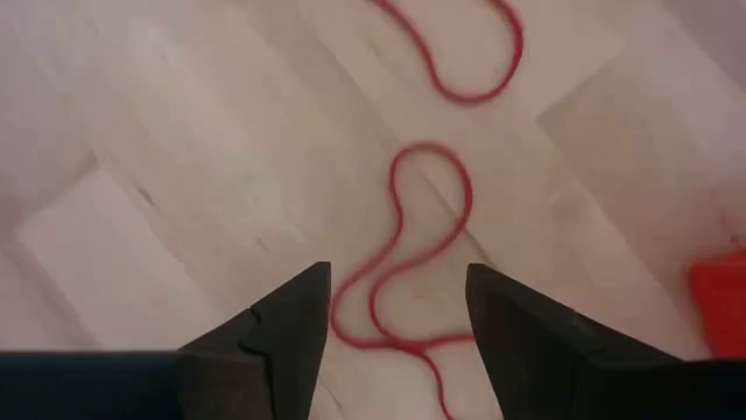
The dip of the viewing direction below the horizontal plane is 88 degrees.
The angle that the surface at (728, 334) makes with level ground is 86 degrees.
